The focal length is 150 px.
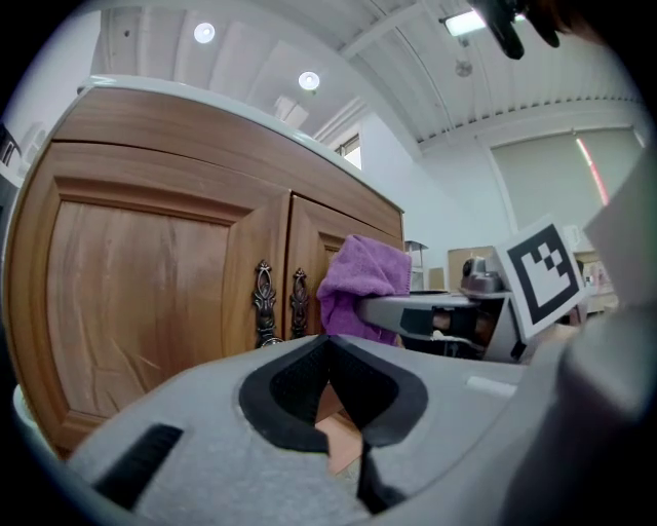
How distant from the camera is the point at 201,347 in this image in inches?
3.69

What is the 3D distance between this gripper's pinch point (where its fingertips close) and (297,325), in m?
0.055

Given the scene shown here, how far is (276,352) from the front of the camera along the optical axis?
8.0cm

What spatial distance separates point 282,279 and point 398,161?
3344 mm

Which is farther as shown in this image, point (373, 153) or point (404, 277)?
point (373, 153)

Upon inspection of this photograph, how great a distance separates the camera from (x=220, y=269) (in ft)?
0.370

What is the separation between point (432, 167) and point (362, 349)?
304.6cm

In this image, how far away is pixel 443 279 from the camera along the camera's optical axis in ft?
6.126

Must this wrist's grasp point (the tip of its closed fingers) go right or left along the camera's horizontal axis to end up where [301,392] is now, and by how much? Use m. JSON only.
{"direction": "left", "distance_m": 0.024}

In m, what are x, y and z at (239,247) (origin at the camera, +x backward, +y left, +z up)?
(-0.122, 0.076, 0.011)

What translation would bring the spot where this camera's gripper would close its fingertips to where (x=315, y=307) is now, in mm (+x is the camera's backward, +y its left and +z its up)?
(-56, 22, 0)

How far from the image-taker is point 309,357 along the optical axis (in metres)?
0.083

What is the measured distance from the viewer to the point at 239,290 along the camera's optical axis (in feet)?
0.386

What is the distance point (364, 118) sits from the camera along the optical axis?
3.205 metres

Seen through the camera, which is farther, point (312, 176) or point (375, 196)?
point (375, 196)

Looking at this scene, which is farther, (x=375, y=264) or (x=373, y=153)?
(x=373, y=153)

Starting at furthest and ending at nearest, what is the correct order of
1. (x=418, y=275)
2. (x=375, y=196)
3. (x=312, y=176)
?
(x=418, y=275) → (x=375, y=196) → (x=312, y=176)

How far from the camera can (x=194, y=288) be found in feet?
0.321

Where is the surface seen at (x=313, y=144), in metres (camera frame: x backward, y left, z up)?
(-0.184, 0.020, 0.158)

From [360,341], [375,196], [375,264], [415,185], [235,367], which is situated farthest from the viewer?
[415,185]

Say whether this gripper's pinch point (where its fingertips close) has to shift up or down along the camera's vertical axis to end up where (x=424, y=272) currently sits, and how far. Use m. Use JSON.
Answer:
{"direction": "down", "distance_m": 0.144}

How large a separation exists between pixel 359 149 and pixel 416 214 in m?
2.617

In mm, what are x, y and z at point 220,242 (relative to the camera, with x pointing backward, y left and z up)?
(-114, 91, 14)

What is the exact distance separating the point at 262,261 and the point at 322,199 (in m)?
0.109

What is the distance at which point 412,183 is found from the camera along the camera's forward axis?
2.334 metres

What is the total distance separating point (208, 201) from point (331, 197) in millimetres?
142

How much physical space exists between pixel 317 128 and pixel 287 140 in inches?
216.70
